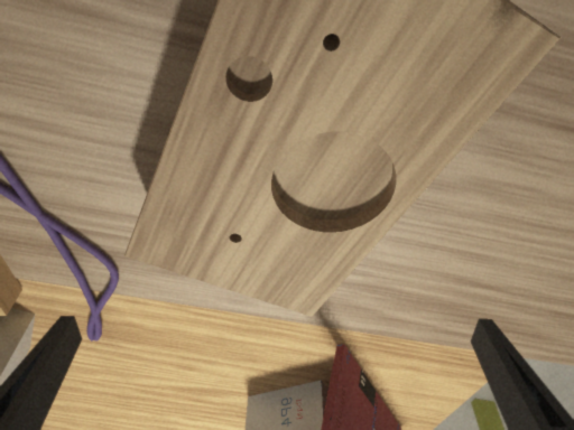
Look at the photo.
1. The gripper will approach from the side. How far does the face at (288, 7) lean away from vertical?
approx. 90 degrees
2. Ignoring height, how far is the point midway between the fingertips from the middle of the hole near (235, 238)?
approx. 39mm
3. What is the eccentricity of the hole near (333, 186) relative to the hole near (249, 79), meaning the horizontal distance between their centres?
approx. 49mm
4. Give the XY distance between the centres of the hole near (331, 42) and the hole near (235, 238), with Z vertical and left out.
approx. 85mm
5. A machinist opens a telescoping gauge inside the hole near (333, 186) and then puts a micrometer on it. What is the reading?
approx. 45mm
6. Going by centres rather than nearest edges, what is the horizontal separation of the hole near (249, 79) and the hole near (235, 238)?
approx. 67mm
